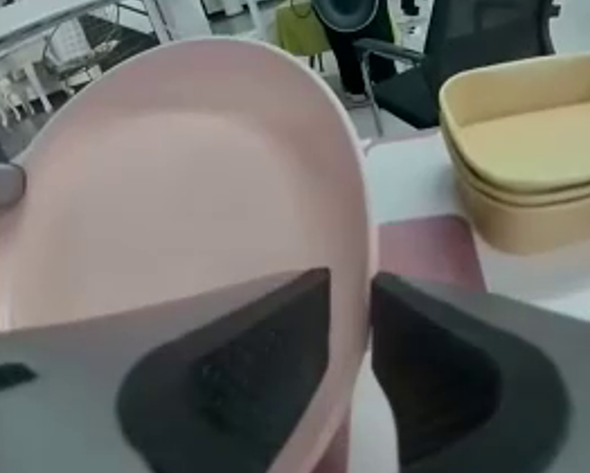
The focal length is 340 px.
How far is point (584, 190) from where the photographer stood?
119 millimetres

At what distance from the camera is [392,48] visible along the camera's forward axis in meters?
0.719

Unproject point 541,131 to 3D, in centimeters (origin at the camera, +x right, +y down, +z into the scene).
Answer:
(16.4, -5.9, 18.3)

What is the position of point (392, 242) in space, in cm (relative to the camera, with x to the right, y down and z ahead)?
(5.9, 0.5, 21.0)

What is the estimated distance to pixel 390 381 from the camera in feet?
0.351

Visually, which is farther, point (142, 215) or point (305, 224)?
point (142, 215)

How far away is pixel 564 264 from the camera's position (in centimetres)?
15.3

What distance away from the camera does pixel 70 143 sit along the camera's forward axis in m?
0.205

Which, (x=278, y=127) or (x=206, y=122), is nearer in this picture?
(x=278, y=127)

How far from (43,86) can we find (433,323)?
4350 mm

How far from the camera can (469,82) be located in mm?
186

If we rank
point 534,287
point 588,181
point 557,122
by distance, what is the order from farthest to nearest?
point 557,122 > point 534,287 > point 588,181

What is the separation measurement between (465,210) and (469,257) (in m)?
0.036

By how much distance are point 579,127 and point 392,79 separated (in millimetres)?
991

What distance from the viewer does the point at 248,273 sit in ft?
0.543

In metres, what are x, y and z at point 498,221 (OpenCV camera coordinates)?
(0.100, -0.002, 0.155)

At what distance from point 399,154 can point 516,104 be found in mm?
100

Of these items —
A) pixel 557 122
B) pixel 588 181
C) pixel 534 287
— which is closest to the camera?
pixel 588 181

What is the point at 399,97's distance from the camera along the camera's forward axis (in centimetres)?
94.5

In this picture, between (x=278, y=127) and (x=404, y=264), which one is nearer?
(x=278, y=127)

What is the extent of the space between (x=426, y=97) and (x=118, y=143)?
92.0 centimetres

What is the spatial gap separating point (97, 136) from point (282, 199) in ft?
0.456

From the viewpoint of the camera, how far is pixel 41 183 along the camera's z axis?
7.95 inches
